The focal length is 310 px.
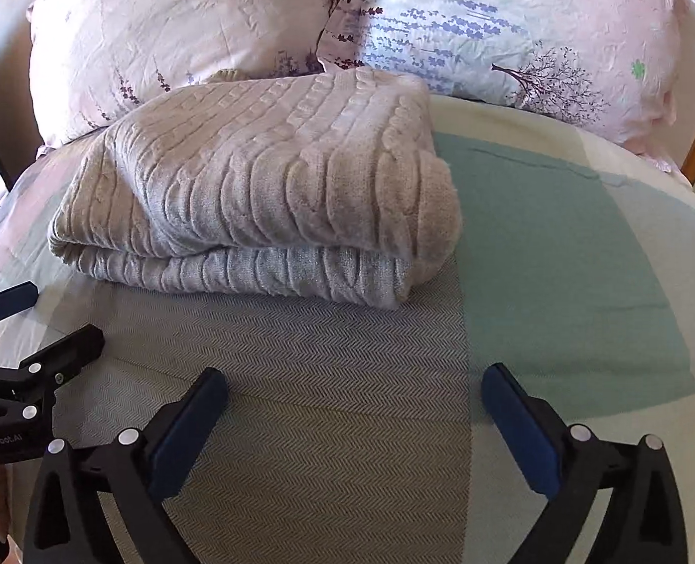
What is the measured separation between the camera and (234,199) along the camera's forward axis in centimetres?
9.7

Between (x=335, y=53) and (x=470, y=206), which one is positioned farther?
(x=335, y=53)

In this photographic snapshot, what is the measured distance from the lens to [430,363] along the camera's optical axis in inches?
4.59

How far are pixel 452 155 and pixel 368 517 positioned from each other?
226mm

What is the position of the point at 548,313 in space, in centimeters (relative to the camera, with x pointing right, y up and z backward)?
(9.8, -1.5, -12.7)

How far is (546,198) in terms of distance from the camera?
18.2 cm

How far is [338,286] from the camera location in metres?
0.119

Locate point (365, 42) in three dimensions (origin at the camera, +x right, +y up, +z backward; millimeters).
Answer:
(17, 260, -257)

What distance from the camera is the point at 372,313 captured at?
0.131 meters

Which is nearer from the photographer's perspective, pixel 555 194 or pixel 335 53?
pixel 555 194

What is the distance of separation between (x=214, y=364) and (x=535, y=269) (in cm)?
16.5

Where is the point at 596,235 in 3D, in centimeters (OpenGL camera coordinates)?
(17.3, 3.3, -16.0)

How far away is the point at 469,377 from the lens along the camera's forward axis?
0.367ft

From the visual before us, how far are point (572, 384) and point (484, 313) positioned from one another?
55 mm

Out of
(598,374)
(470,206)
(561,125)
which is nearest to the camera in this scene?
(598,374)

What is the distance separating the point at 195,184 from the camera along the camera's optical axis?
0.100 metres

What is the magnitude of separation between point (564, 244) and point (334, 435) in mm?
169

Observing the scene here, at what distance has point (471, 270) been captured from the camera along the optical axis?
14.3 centimetres

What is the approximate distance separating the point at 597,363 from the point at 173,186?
0.203 m

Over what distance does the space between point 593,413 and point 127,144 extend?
257mm

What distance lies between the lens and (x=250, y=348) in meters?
0.121

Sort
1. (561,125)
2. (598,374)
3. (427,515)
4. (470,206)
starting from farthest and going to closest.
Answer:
(561,125) > (470,206) > (598,374) > (427,515)

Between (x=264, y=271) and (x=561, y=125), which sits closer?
(x=264, y=271)
